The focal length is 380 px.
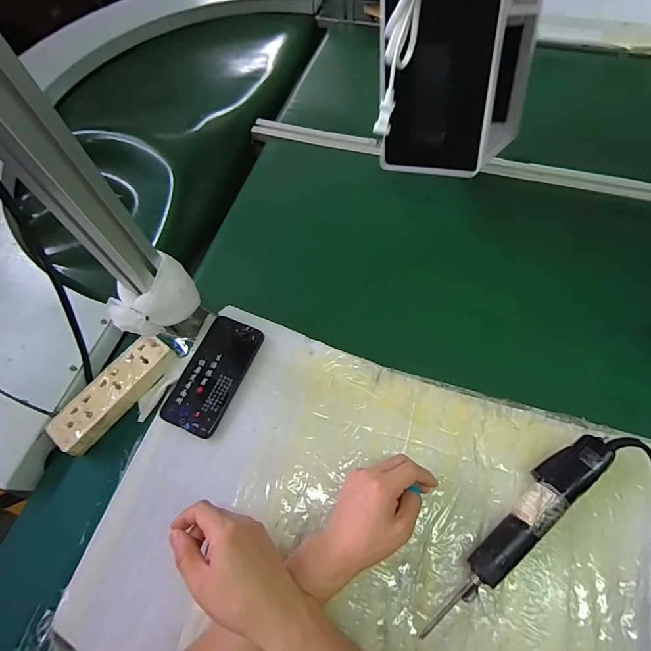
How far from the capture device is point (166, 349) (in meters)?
0.512

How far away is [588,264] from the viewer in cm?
64.3

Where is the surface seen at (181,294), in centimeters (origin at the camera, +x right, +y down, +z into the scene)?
(-17.4, -3.8, 45.8)

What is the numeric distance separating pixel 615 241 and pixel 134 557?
809 millimetres

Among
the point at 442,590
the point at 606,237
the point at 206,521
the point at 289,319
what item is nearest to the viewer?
the point at 206,521

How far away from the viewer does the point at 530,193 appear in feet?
2.265

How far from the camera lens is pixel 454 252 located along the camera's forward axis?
2.586ft

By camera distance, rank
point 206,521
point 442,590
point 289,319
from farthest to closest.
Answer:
1. point 289,319
2. point 442,590
3. point 206,521

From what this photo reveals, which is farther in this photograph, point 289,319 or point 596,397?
point 289,319

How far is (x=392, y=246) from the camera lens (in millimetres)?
814

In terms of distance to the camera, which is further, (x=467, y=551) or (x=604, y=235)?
(x=604, y=235)

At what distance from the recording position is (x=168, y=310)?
46.4cm

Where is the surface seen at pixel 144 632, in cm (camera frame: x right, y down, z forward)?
(-18.8, 32.0, 39.5)

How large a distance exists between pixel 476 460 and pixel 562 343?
34.9 centimetres

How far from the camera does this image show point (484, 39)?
0.413 metres

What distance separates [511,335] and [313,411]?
1.513ft

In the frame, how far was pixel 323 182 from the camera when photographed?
75.1 centimetres

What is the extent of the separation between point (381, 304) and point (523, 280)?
0.922 feet

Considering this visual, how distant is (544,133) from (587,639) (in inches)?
45.21

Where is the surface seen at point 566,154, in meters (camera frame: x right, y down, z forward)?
(0.677, -0.480, 1.066)

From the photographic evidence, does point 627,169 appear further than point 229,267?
Yes

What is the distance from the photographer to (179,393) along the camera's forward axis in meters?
0.492

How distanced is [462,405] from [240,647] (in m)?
0.342
